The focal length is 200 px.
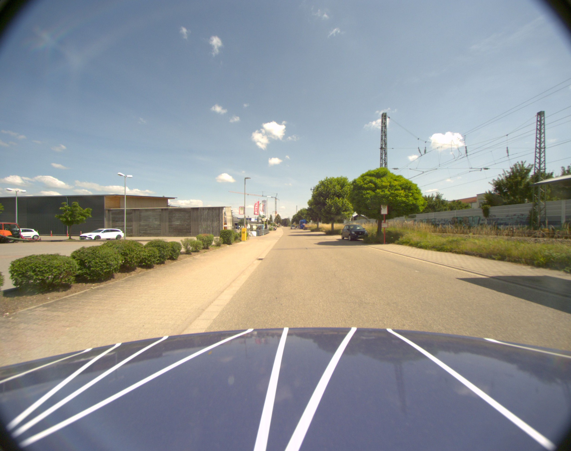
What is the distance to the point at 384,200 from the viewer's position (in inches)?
558

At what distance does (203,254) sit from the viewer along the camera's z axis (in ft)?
37.0

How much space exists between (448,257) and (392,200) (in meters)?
5.82

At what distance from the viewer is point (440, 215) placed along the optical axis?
35786mm

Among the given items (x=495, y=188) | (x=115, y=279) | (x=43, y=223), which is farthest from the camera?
(x=43, y=223)

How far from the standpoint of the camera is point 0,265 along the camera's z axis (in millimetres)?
8068

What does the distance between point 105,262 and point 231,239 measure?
10.9m

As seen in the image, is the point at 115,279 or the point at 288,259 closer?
the point at 115,279

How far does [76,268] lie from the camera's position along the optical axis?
4.58m

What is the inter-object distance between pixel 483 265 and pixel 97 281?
39.5ft

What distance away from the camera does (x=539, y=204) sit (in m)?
20.4

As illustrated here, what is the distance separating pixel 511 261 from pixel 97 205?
50856 millimetres

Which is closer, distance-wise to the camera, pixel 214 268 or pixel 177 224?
pixel 214 268

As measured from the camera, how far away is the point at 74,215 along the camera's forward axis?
22.6 m

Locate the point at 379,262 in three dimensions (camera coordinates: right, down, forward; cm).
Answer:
(404, 150, 876)

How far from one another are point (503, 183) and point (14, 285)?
4218 centimetres

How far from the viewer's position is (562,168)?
2156cm

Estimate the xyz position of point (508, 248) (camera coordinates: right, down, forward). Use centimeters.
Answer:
(847, 80, 766)

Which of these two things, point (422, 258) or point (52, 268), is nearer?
point (52, 268)

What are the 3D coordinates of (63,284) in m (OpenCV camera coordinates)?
(-4.72, 1.19, 4.24)

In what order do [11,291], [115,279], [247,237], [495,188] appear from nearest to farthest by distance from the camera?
[11,291]
[115,279]
[247,237]
[495,188]

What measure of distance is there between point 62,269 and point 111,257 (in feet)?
3.22

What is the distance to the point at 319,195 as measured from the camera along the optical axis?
104 feet
